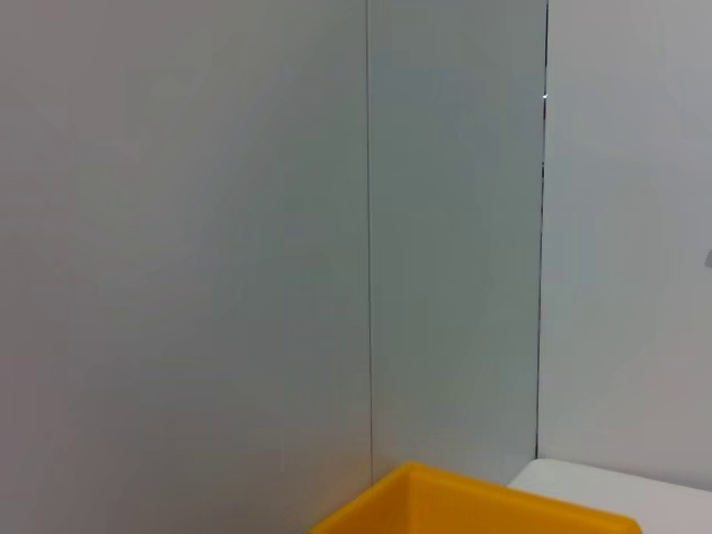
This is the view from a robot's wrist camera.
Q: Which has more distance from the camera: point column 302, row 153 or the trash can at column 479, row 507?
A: the trash can at column 479, row 507
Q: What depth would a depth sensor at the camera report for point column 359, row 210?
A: approx. 496 mm
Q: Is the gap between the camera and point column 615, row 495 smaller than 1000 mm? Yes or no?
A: yes
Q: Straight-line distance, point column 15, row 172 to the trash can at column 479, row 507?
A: approx. 416 mm
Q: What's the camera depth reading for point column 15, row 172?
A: approx. 278 mm
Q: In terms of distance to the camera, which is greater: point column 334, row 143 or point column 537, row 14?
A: point column 537, row 14
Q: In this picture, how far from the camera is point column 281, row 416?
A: approx. 438 mm
